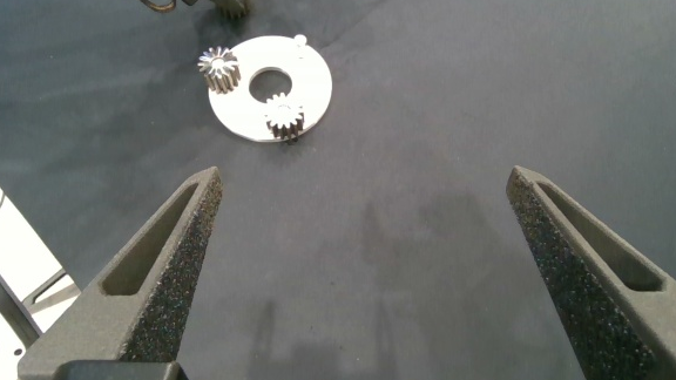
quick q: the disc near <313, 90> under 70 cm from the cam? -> yes
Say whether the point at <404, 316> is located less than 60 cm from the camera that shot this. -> yes
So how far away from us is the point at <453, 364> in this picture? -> Roughly 34.1 cm.
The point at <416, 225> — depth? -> Close to 38.5 cm.
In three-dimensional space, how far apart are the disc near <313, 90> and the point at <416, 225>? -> Somewhere around 18.4 cm.
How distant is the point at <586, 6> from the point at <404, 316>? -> Somewhere around 45.6 cm.
